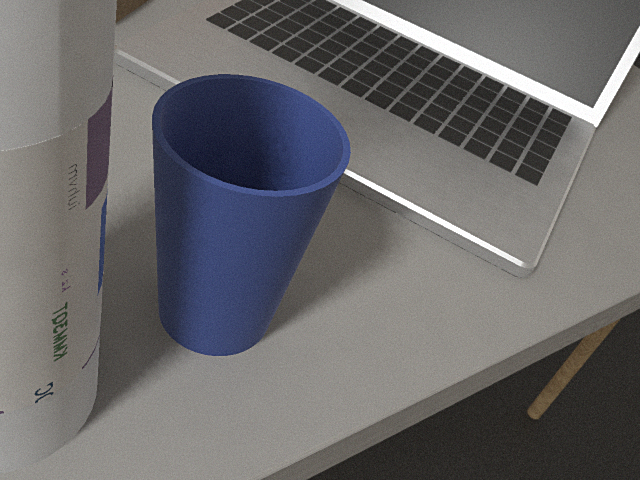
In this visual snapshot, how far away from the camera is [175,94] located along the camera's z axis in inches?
10.90

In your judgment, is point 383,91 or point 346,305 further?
point 383,91

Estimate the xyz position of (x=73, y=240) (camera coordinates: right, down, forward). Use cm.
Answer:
(-7.1, 0.0, 20.6)

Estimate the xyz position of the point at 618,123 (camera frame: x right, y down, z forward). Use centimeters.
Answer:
(24.5, -9.6, 58.6)

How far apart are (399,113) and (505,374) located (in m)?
0.194

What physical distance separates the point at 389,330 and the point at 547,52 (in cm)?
30.7

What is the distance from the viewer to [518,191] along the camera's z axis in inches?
17.99

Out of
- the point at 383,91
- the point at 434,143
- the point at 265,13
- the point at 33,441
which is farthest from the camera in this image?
the point at 265,13

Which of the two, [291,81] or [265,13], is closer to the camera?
[291,81]

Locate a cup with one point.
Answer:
[230,227]

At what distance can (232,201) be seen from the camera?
0.809 feet

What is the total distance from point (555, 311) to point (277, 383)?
0.568 ft

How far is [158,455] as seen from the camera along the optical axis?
0.283 meters

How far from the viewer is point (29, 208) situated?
18.4 cm

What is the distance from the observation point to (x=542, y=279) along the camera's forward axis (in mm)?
419

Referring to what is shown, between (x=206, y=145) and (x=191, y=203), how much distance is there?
6.0cm

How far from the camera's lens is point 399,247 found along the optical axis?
1.340ft

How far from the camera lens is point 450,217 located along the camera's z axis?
1.379 feet
